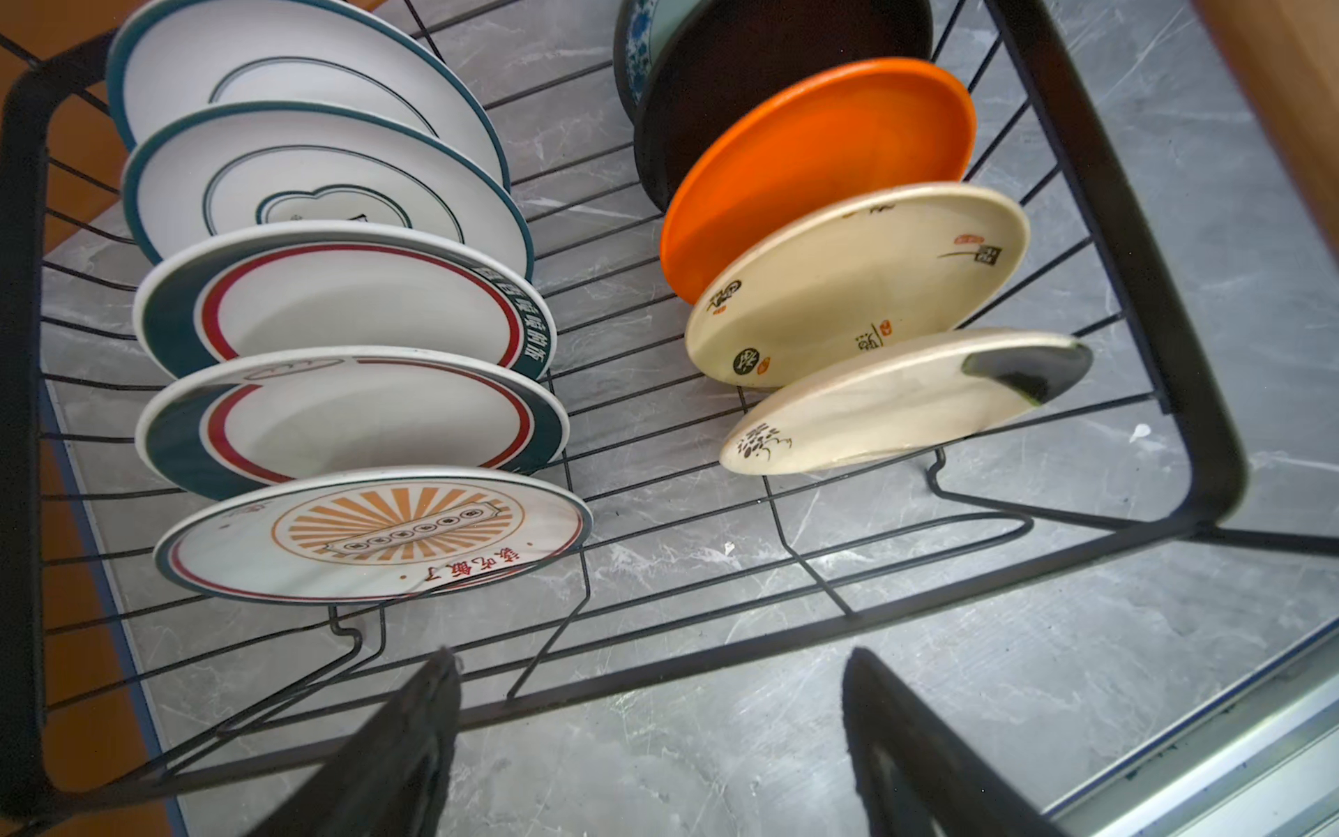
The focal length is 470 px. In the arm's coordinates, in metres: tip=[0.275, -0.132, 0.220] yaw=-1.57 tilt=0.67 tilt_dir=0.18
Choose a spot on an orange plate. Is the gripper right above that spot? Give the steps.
Orange plate: at (872, 126)
Where the gripper would land: (695, 564)
Offset right in the image ≈ 0.083 m
Offset up in the image ≈ 0.176 m
Image right, in the arm's axes = (cos(yaw), sin(yaw)) = (cos(-1.57), sin(-1.57)) = (0.001, -1.000)
Image up, in the arm's axes = (-sin(yaw), cos(yaw)) = (1.000, 0.001)
Move = offset right × image right + offset up × image up = 0.083 × (0.001, -1.000) + 0.176 × (1.000, 0.001) = (0.176, -0.083) m
Target = tip + move = (0.275, -0.132) + (0.176, -0.083) = (0.451, -0.215) m
Distance to move = √(0.176² + (-0.083)²) = 0.195 m
Lined up (within 0.02 m)? 0.195 ≥ 0.02, so no
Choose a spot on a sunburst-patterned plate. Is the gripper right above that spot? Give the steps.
Sunburst-patterned plate: at (356, 536)
Where the gripper would land: (695, 564)
Offset right in the image ≈ -0.153 m
Offset up in the image ≈ 0.021 m
Image right, in the arm's axes = (cos(yaw), sin(yaw)) = (cos(-1.57), sin(-1.57)) = (0.001, -1.000)
Image up, in the arm's axes = (-sin(yaw), cos(yaw)) = (1.000, 0.001)
Move = offset right × image right + offset up × image up = -0.153 × (0.001, -1.000) + 0.021 × (1.000, 0.001) = (0.021, 0.153) m
Target = tip + move = (0.275, -0.132) + (0.021, 0.153) = (0.296, 0.021) m
Distance to move = √(0.021² + 0.153²) = 0.154 m
Lined up (within 0.02 m)? 0.154 ≥ 0.02, so no
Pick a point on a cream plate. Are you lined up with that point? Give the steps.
Cream plate: at (881, 268)
Where the gripper would land: (695, 564)
Offset right in the image ≈ 0.088 m
Offset up in the image ≈ 0.127 m
Image right, in the arm's axes = (cos(yaw), sin(yaw)) = (cos(-1.57), sin(-1.57)) = (0.001, -1.000)
Image up, in the arm's axes = (-sin(yaw), cos(yaw)) = (1.000, 0.001)
Move = offset right × image right + offset up × image up = 0.088 × (0.001, -1.000) + 0.127 × (1.000, 0.001) = (0.127, -0.088) m
Target = tip + move = (0.275, -0.132) + (0.127, -0.088) = (0.402, -0.220) m
Distance to move = √(0.127² + (-0.088)²) = 0.155 m
Lined up (within 0.02 m)? 0.155 ≥ 0.02, so no
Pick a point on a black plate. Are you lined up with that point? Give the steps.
Black plate: at (708, 54)
Where the gripper would land: (695, 564)
Offset right in the image ≈ 0.017 m
Offset up in the image ≈ 0.219 m
Image right, in the arm's axes = (cos(yaw), sin(yaw)) = (cos(-1.57), sin(-1.57)) = (0.001, -1.000)
Image up, in the arm's axes = (-sin(yaw), cos(yaw)) = (1.000, 0.001)
Move = offset right × image right + offset up × image up = 0.017 × (0.001, -1.000) + 0.219 × (1.000, 0.001) = (0.219, -0.017) m
Target = tip + move = (0.275, -0.132) + (0.219, -0.017) = (0.494, -0.149) m
Distance to move = √(0.219² + (-0.017)²) = 0.220 m
Lined up (within 0.02 m)? 0.220 ≥ 0.02, so no
